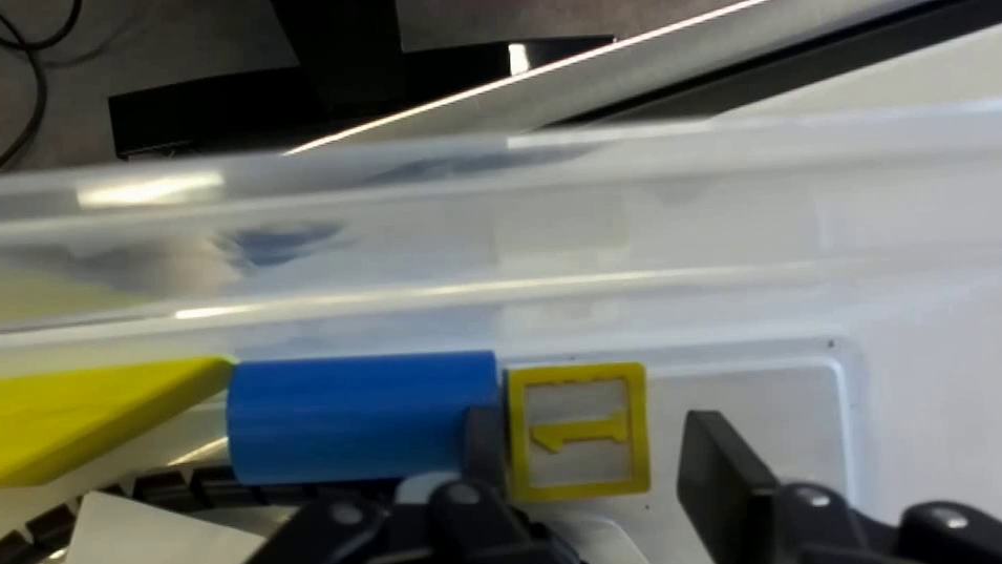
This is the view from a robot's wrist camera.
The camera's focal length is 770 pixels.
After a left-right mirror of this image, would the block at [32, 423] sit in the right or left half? right
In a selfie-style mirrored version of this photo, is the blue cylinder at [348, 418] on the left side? no
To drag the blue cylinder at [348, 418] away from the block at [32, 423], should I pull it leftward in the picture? no
